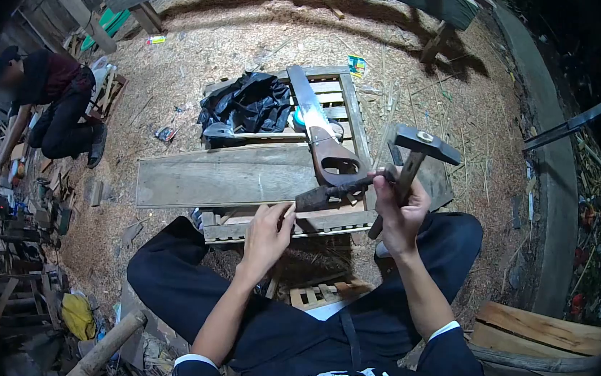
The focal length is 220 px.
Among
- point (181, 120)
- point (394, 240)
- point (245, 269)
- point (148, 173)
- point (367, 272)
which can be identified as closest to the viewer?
point (394, 240)

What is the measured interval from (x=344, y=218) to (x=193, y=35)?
1.406 m

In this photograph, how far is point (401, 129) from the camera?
185mm

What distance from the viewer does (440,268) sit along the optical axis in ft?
1.109

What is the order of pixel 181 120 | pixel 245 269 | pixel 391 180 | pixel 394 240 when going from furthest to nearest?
pixel 181 120
pixel 245 269
pixel 394 240
pixel 391 180

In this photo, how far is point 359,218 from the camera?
0.459 m

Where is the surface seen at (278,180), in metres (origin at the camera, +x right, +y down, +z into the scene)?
(-0.046, -0.017, 0.469)

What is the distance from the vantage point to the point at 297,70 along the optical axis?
51.1 cm

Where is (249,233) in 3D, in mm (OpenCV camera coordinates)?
(-92, 82, 388)

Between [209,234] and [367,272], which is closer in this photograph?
[209,234]

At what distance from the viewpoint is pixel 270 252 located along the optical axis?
363 millimetres

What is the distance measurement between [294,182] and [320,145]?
94 mm

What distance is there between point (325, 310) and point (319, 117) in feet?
1.541

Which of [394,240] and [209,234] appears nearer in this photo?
[394,240]

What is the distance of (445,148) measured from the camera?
0.575ft

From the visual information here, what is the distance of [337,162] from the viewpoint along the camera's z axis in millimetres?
473

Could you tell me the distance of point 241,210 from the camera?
1.625 feet

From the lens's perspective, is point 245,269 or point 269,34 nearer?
point 245,269

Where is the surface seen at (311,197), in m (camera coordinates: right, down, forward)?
(0.019, 0.016, 0.385)

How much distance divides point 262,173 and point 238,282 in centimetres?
23.2

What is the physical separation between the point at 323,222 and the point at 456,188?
81.2 centimetres

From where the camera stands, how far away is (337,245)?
2.692 feet

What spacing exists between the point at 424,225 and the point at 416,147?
12.56 inches
